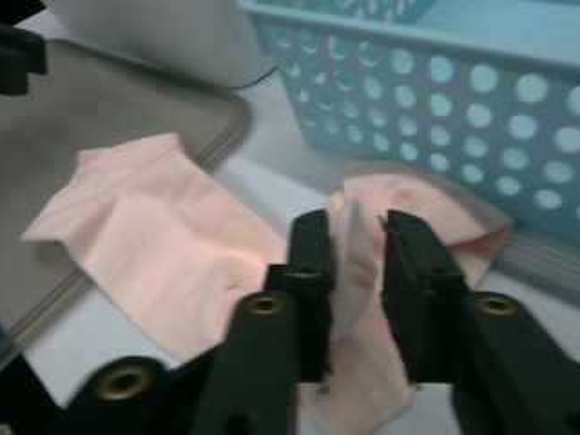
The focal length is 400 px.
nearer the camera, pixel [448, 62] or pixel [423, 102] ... pixel [448, 62]
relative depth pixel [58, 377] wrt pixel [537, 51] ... 7.2 centimeters
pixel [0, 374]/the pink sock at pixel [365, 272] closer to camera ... the pink sock at pixel [365, 272]
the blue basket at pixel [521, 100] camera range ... 11.9 centimeters
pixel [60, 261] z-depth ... 22.1 centimeters
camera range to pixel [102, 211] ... 21.4 centimeters
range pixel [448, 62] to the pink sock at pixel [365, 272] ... 7.6 centimeters
